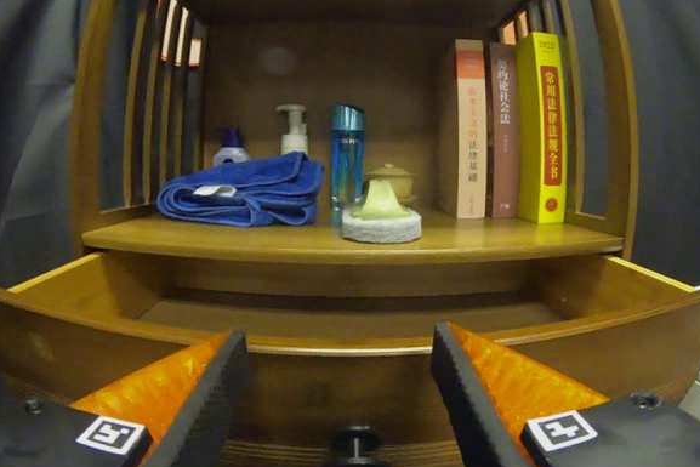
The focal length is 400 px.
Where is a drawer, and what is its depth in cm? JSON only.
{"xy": [318, 383], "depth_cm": 17.7}
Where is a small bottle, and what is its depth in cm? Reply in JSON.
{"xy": [345, 113], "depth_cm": 60.9}
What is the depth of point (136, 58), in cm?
42.8
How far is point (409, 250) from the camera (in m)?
0.329
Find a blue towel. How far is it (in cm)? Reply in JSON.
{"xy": [274, 183], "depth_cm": 45.5}
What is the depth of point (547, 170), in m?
0.438
